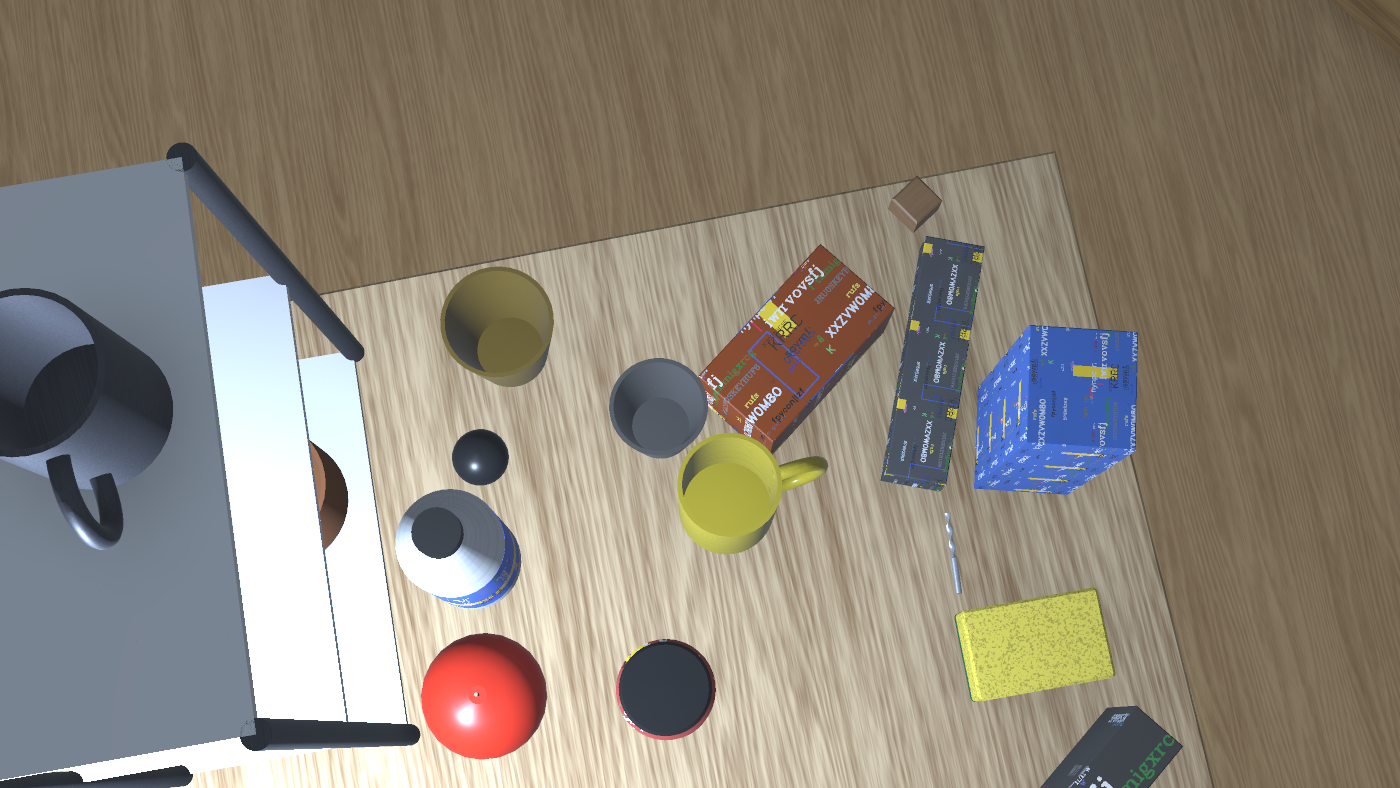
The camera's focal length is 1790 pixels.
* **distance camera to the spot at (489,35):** 2.10 m
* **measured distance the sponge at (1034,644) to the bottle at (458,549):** 0.40 m
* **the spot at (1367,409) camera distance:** 2.02 m
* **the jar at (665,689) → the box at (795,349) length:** 0.25 m
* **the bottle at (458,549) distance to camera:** 1.10 m
